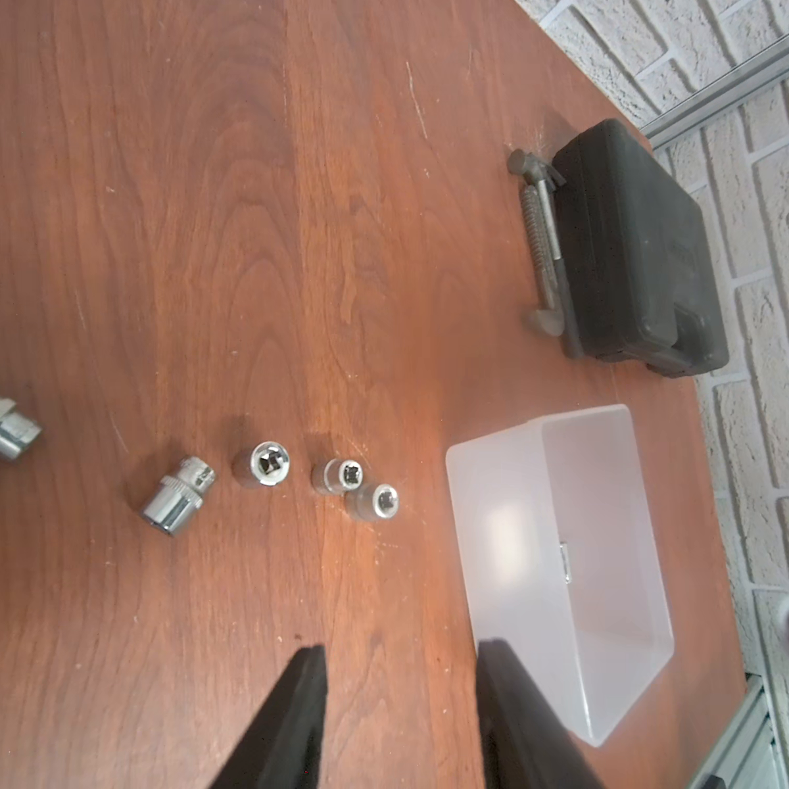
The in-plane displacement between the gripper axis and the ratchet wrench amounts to twelve centimetres to the right and four centimetres up.
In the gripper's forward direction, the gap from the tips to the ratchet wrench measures thirty-four centimetres.
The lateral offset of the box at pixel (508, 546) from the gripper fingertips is five centimetres to the right.
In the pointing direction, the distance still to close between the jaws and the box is eleven centimetres.
